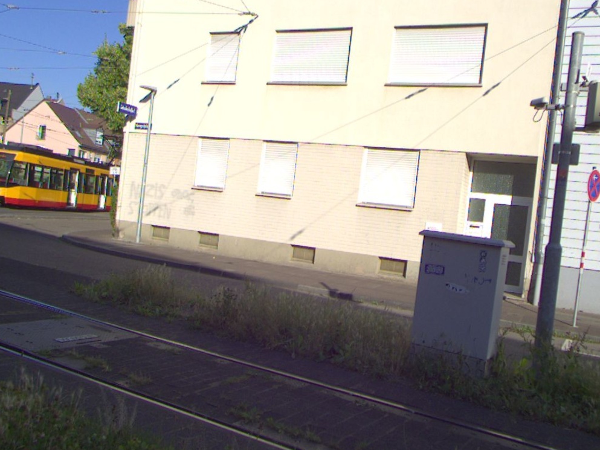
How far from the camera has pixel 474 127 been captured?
1407cm

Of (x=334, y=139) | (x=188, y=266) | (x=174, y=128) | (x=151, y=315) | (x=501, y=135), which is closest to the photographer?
(x=151, y=315)

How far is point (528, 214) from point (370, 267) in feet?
13.2

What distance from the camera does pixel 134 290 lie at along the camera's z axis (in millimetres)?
8005

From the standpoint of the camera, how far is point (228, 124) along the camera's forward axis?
56.6 feet

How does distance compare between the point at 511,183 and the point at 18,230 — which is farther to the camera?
the point at 18,230

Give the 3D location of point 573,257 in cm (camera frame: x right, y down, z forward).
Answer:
(604, 68, 1297)

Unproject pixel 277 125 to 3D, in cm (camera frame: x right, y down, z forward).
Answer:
(-62, -264, 1657)

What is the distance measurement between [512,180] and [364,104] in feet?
13.6

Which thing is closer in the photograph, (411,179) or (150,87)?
(411,179)

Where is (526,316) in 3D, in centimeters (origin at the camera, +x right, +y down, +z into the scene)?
(451, 176, 1166)

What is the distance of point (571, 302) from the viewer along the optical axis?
12932 mm

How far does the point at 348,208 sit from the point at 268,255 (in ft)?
8.83

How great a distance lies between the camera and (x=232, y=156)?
1724 centimetres

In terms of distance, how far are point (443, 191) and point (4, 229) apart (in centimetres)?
1386

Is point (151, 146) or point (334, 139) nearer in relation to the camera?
point (334, 139)

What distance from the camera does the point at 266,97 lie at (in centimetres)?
1677

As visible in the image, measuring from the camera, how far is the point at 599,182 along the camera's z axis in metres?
11.2

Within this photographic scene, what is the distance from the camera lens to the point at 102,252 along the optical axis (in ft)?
53.5

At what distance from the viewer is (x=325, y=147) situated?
15884 millimetres

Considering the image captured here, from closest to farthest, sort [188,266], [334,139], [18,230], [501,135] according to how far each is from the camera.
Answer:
[501,135], [188,266], [334,139], [18,230]

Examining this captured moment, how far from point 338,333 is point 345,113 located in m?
10.0

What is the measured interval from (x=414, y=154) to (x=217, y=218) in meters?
6.04
